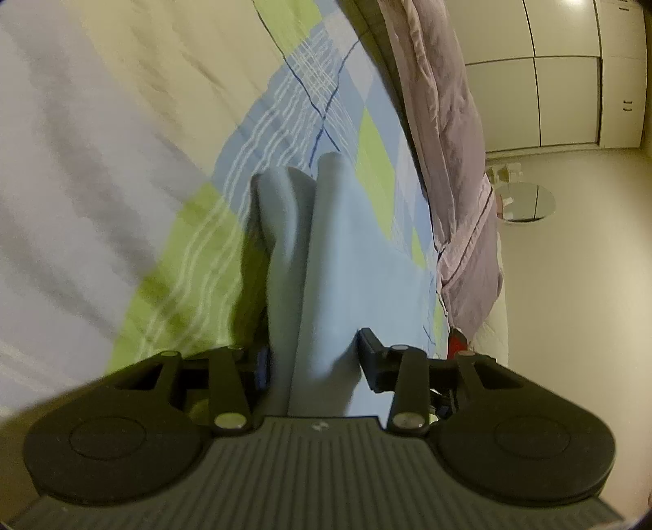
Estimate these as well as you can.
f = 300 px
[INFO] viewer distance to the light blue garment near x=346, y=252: 14.4 centimeters.
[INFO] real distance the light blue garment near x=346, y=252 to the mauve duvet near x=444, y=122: 58.9 centimeters.
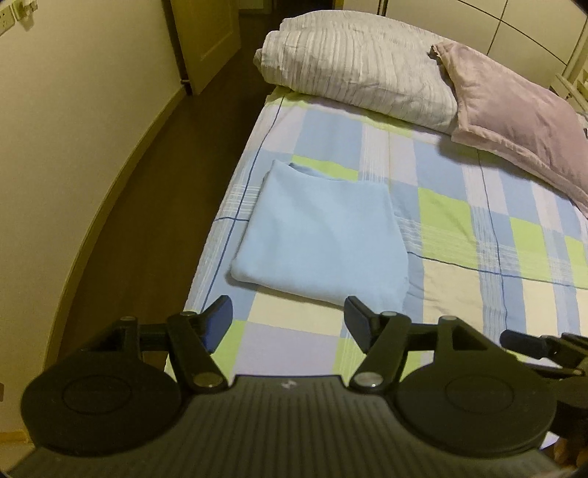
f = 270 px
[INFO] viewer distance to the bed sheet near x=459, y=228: 51.2 centimeters.
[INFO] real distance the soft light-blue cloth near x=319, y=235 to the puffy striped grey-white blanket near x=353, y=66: 44.1 centimeters.
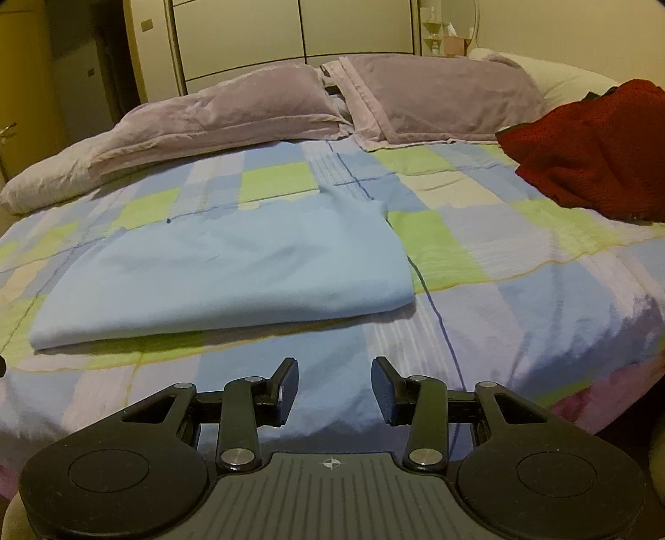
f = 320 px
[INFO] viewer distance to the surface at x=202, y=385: 22.6 centimeters.
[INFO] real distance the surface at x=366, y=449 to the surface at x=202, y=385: 13.6 centimeters.
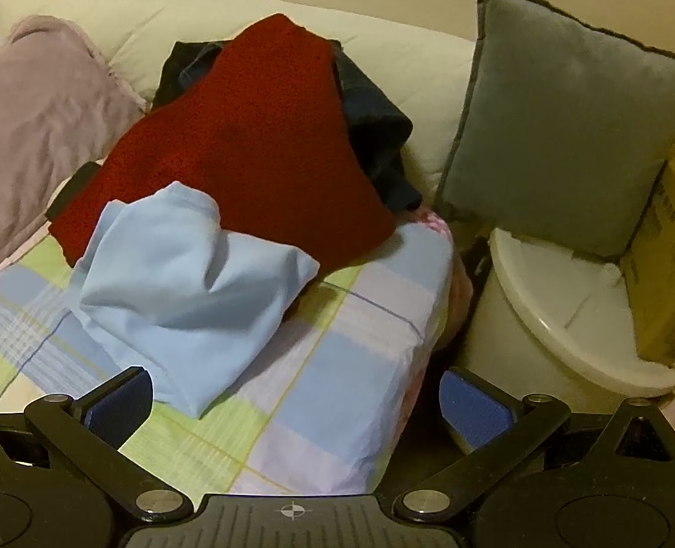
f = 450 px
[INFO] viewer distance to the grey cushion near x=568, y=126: 61.4 centimeters.
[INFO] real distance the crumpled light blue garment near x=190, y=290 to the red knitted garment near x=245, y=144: 21.9 centimeters.
